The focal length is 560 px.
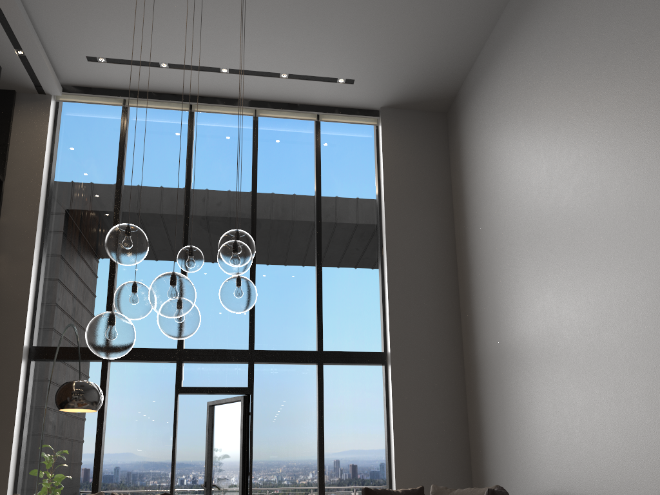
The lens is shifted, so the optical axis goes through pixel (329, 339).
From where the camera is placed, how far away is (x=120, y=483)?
6.49 metres

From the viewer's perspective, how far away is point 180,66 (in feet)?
22.9

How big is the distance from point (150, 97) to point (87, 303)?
9.42 feet

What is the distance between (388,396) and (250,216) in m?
2.96

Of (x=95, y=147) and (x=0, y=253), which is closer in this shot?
(x=0, y=253)

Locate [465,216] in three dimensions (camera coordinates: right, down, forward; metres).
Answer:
(1.73, -1.57, 7.19)

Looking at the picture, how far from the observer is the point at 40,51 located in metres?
6.45

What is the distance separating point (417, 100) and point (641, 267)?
4.75m

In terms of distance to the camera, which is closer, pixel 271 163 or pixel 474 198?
pixel 474 198

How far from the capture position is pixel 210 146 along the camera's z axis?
7.61 meters

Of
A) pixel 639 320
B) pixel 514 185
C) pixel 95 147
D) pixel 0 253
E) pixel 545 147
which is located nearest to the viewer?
pixel 639 320

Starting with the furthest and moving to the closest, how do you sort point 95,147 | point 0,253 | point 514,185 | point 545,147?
point 95,147 → point 0,253 → point 514,185 → point 545,147

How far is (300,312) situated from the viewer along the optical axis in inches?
286

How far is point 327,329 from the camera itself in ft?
23.8

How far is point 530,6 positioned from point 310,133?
3.23 meters

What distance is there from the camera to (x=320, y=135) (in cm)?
777

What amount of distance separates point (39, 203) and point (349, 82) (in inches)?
164

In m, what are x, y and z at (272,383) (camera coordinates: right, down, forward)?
(-0.71, 0.55, 7.00)

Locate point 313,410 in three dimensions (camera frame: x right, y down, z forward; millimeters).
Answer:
(-204, 880, 7001)

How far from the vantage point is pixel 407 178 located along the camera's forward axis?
25.0 feet

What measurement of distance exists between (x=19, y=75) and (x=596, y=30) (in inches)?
250

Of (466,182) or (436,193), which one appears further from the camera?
(436,193)

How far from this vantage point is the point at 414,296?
7.26 m
